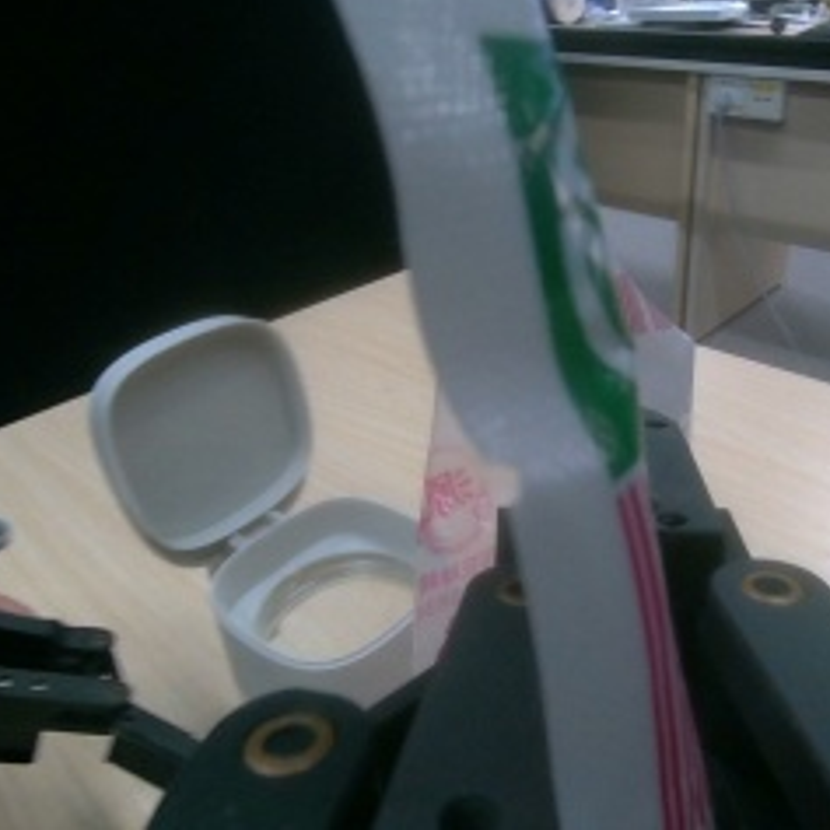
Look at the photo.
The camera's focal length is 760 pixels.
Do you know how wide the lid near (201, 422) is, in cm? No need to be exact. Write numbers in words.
seven centimetres
